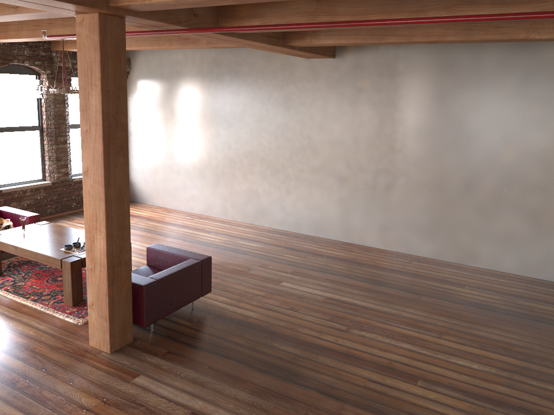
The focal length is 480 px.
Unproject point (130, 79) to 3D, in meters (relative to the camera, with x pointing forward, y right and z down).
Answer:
(10.25, -3.14, -2.27)

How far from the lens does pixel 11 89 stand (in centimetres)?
843

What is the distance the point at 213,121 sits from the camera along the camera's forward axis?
9.31 meters

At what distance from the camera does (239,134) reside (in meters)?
9.05

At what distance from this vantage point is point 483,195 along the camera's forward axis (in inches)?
278

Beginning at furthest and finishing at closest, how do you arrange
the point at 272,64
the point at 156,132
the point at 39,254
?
the point at 156,132 → the point at 272,64 → the point at 39,254

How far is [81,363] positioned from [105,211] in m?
1.41

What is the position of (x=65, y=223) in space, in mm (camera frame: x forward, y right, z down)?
(8838, -3906, 703)

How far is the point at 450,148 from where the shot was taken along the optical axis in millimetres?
7200

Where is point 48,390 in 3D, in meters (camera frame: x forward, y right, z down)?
(3.96, -1.89, 1.69)

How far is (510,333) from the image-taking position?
17.1 ft

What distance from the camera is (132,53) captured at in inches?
398

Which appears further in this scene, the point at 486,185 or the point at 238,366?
the point at 486,185

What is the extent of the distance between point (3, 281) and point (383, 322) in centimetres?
473

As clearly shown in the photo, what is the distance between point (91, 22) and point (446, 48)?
16.7 feet

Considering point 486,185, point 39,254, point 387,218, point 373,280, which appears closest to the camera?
point 39,254

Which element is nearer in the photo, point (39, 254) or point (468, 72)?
point (39, 254)

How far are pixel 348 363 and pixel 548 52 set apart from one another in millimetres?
4928

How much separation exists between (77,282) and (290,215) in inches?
165

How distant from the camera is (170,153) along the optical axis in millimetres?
9985

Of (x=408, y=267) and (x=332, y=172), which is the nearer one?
(x=408, y=267)

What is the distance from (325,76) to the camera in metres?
8.02

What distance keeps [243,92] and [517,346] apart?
606 centimetres
